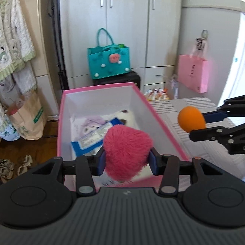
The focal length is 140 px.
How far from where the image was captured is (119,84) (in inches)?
15.76

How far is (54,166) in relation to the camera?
83 millimetres

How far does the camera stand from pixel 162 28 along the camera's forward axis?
1014mm

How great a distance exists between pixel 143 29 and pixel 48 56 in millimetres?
855

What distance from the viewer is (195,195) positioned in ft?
0.17

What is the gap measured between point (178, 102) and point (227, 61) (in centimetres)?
60.2

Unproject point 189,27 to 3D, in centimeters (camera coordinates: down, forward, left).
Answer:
(-85.3, 94.8, -60.1)

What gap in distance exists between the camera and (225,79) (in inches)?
29.66

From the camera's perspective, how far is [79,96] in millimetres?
388

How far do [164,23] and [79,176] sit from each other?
1343mm

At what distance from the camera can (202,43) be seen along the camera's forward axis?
0.82m

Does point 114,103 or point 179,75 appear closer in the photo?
point 114,103

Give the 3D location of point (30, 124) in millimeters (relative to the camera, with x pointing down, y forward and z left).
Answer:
(26, 926, 717)

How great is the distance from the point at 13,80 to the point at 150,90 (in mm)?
1382

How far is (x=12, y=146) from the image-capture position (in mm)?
1106

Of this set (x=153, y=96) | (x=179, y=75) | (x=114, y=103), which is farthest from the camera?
(x=153, y=96)

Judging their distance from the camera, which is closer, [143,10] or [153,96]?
[143,10]
